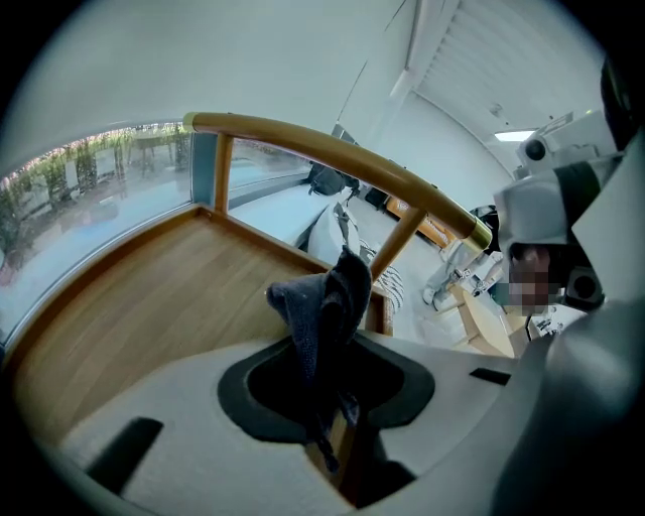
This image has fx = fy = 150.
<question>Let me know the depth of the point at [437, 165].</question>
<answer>approximately 2398 millimetres</answer>
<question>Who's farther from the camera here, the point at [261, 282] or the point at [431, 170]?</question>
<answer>the point at [431, 170]</answer>
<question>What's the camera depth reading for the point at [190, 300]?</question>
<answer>approximately 107 millimetres</answer>
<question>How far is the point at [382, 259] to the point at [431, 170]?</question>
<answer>approximately 3634 millimetres</answer>
